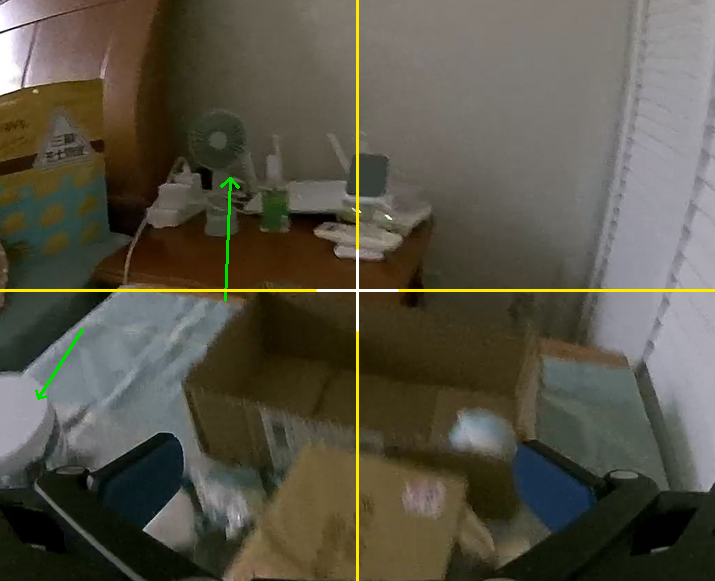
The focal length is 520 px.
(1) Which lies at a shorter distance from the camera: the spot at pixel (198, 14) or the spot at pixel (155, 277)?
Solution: That would be the spot at pixel (155, 277).
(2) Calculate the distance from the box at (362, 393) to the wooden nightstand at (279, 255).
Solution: That's roughly 0.42 m.
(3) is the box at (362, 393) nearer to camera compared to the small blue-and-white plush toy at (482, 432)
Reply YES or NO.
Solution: NO
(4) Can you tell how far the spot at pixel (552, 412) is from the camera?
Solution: It's about 0.38 m away.
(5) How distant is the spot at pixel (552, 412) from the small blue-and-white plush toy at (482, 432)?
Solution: The distance is about 0.12 m.
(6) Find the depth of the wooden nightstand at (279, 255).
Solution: 0.78 m, roughly.
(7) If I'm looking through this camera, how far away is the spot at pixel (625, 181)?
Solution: The camera is 0.78 m from the spot at pixel (625, 181).
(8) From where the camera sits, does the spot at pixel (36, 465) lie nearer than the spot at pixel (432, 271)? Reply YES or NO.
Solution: YES
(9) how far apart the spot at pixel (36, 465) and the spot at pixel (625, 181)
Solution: Around 0.89 m.
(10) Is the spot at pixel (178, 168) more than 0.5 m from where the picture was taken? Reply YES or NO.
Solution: YES
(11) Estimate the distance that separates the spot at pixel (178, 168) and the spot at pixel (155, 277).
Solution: Around 0.28 m.
